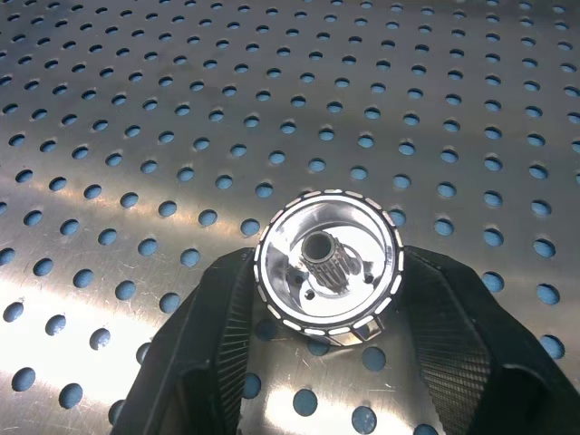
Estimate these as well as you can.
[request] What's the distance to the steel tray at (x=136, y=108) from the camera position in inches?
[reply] 6.0in
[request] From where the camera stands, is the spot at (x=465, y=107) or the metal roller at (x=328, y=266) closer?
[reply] the metal roller at (x=328, y=266)
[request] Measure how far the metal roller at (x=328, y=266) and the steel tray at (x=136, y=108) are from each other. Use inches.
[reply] 4.5in
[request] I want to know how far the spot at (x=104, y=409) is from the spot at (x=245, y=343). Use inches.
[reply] 1.8in
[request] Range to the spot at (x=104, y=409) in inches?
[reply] 3.8in
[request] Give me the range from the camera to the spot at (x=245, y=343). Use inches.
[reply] 3.4in
